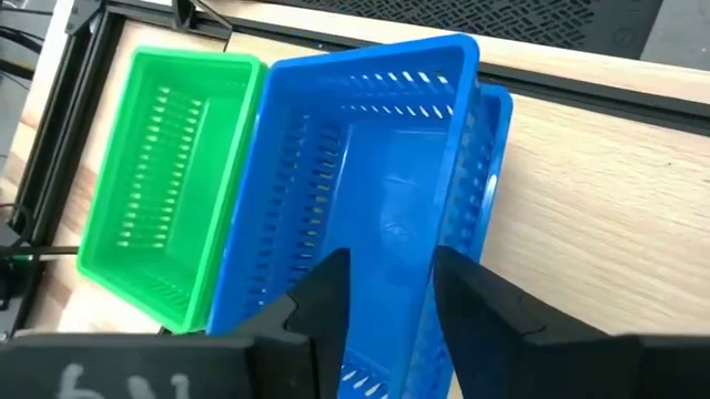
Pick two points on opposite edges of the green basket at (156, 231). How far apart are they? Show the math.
Physical span ~ 15.2 cm
Edge pixels: (138, 307), (199, 52)
Apparent span = sqrt((199 - 138)**2 + (307 - 52)**2) = 262 px
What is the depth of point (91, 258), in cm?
23.6
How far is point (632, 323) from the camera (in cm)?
16.6
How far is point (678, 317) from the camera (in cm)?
16.0
